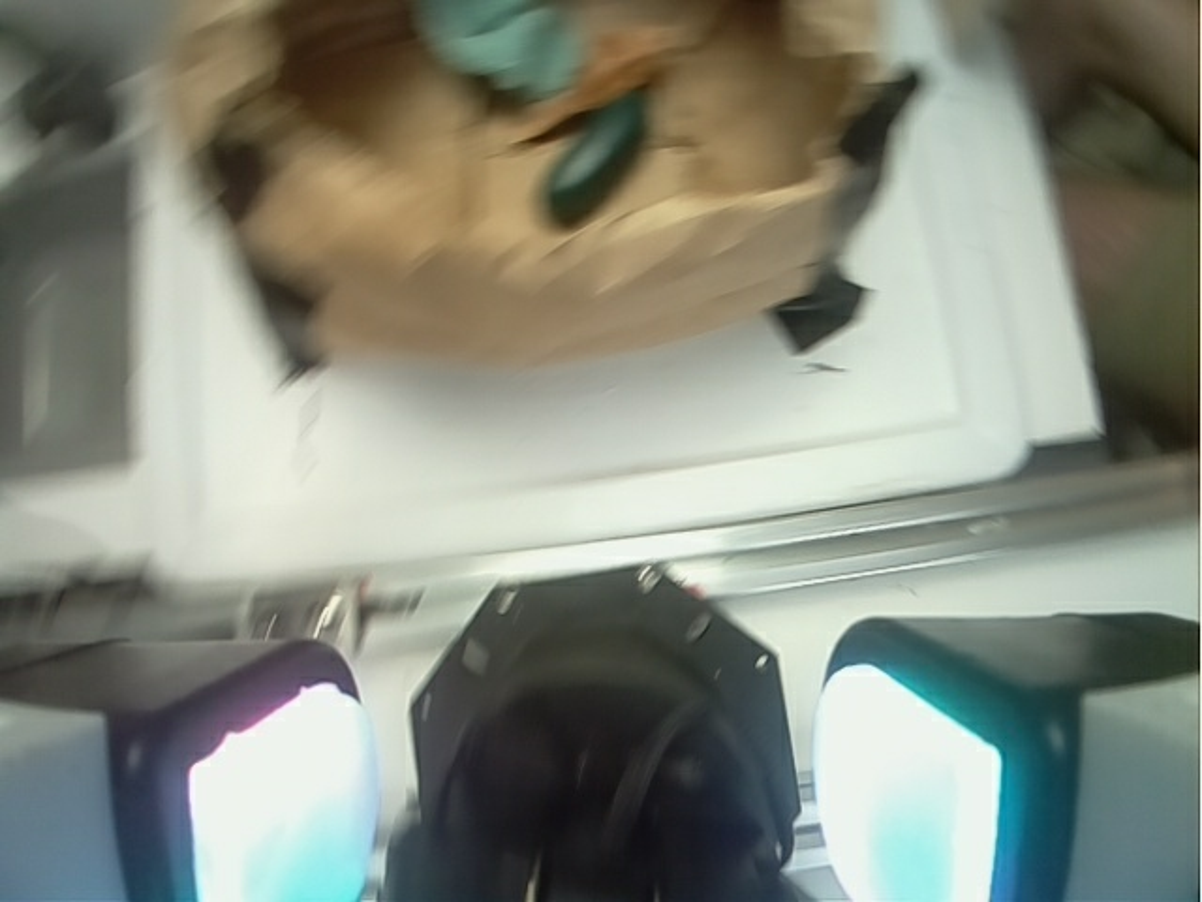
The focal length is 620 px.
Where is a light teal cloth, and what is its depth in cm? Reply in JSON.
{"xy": [519, 46], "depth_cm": 26.9}
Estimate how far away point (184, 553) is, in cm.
27.1
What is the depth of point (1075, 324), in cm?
26.4
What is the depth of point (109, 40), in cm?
29.1
